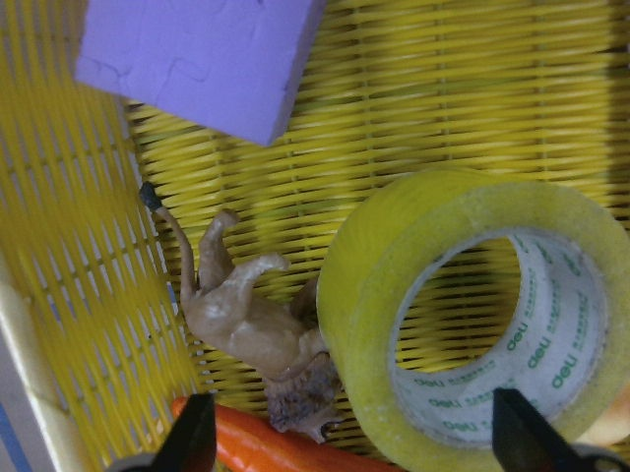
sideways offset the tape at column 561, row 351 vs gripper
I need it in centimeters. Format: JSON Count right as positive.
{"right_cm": 8.1}

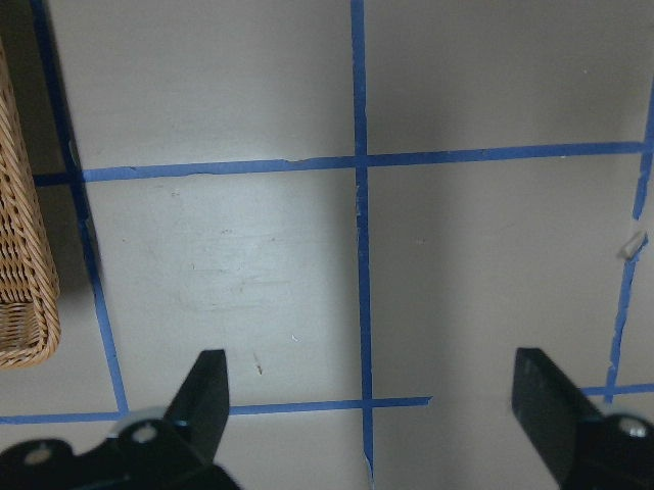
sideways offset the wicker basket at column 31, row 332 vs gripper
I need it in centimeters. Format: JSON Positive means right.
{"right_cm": -25.9}

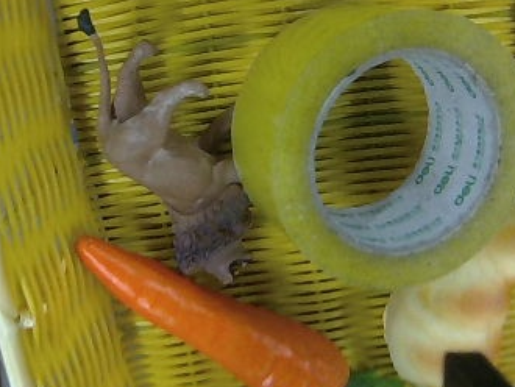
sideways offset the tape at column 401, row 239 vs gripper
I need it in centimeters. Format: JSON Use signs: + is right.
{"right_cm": 8.1}

